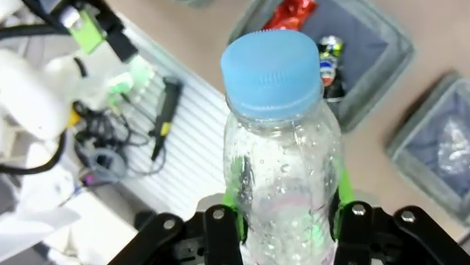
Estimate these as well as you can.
gripper aperture needed for the blue cap near (270, 67) (mm)? A rough figure will do. Number only.
29
Quick check: how far is the bottle near (284, 163) from the blue cap near (270, 67) (mm)? A rough figure will do. Number only.
33
Looking at this photo, what's the depth of the bottle near (284, 163) (mm)? A rough figure will do. Number only.
102
